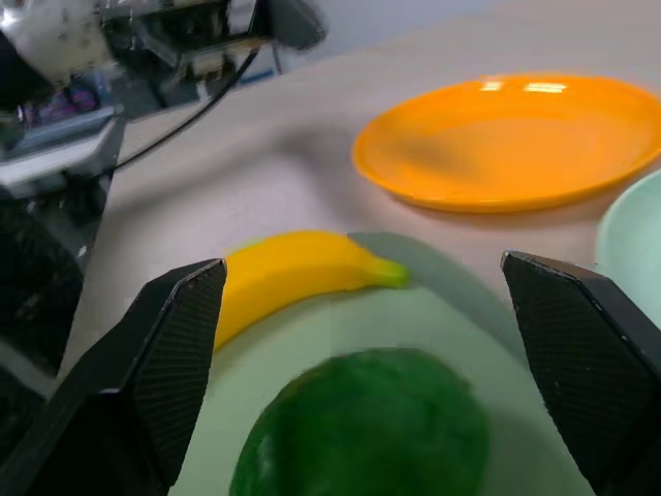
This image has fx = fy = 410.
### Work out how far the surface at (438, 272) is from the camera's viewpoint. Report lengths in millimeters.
201 mm or so.

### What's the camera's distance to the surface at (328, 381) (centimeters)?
I'd estimate 11.1 cm.

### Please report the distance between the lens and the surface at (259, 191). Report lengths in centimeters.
About 32.8 cm from the camera.

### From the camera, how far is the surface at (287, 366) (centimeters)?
I'd estimate 17.7 cm.

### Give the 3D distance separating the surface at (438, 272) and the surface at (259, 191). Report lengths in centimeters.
17.6 cm or so.

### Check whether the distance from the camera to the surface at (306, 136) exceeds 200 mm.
Yes.

